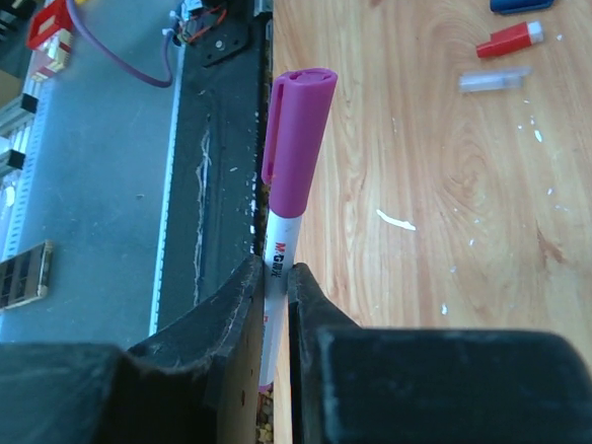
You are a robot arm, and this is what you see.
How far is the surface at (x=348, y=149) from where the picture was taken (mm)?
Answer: 357mm
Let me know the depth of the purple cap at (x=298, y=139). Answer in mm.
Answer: 108mm
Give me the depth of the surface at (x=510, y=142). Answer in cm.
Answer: 28.4cm
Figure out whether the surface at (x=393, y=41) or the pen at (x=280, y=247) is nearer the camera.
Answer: the pen at (x=280, y=247)
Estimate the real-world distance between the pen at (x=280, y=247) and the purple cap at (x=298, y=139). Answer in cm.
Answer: 3.7cm
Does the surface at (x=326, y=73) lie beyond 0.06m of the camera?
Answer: yes
